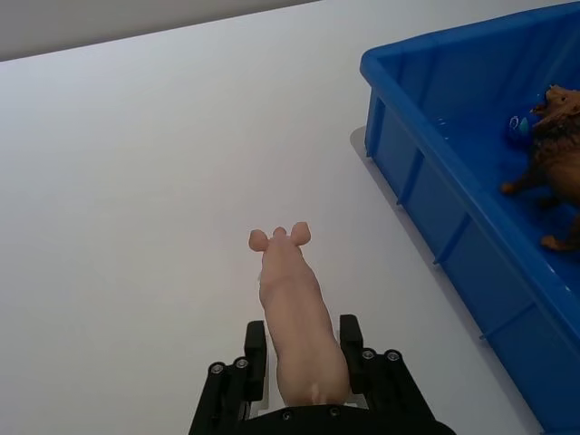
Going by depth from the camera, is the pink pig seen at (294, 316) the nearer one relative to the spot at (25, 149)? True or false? true
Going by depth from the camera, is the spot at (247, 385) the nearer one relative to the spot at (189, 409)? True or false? true
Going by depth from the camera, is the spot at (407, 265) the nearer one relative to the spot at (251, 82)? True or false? true
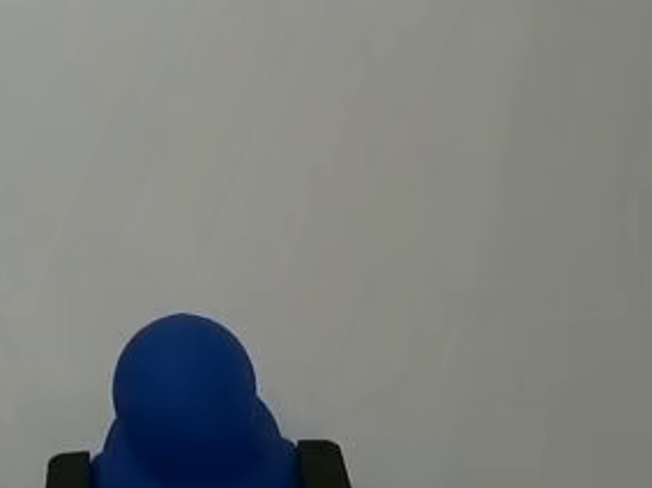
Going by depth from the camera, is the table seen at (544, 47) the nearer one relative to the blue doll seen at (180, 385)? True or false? false
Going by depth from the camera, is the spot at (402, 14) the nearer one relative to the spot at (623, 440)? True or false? false
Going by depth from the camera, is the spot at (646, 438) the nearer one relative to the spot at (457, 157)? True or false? true
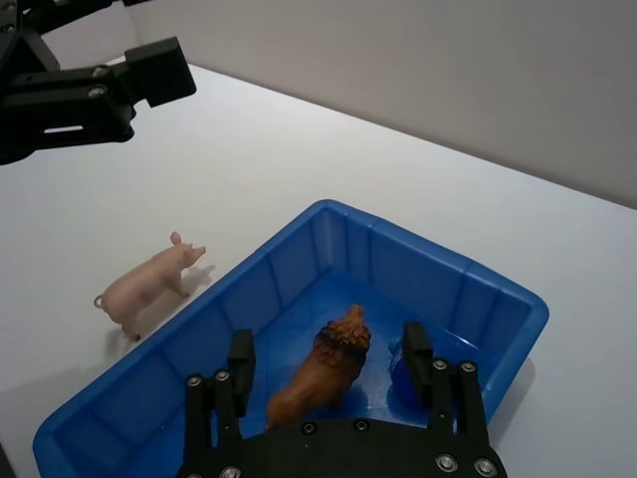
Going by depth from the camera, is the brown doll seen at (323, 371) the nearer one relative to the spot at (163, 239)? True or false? true
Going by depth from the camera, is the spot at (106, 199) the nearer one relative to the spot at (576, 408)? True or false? false
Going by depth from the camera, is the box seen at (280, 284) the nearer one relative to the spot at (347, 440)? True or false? false
